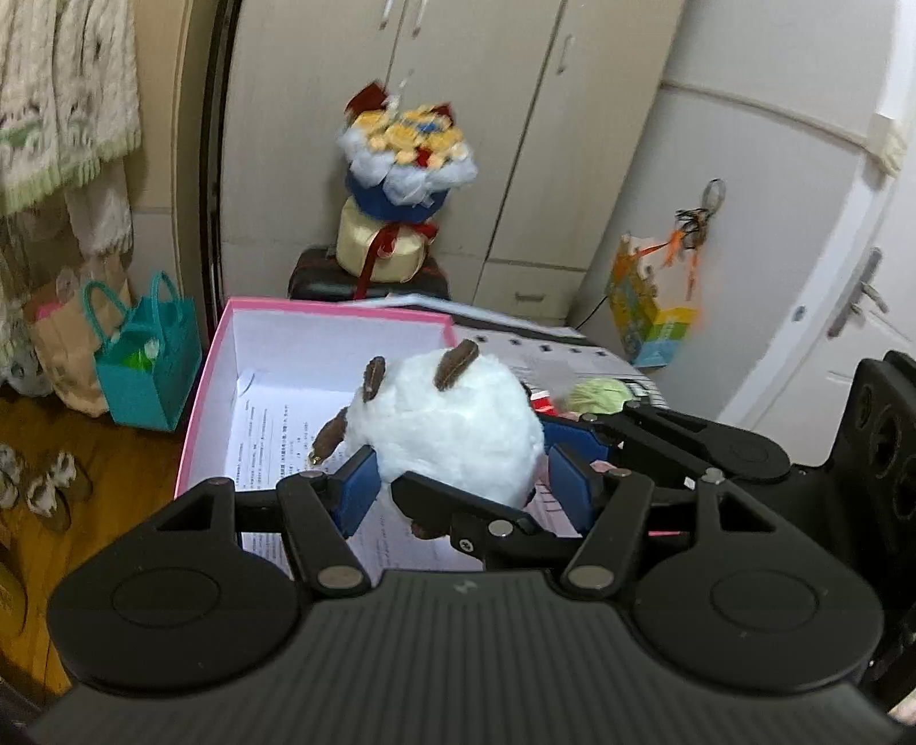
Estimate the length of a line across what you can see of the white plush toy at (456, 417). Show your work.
Actual span ≈ 7.7 cm
Edge pixels: (353, 398), (542, 433)
Span in the image = √((542 - 353)² + (433 - 398)²) = 192 px
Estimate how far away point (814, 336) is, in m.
0.672
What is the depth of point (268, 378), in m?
0.406
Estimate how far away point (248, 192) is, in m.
0.873
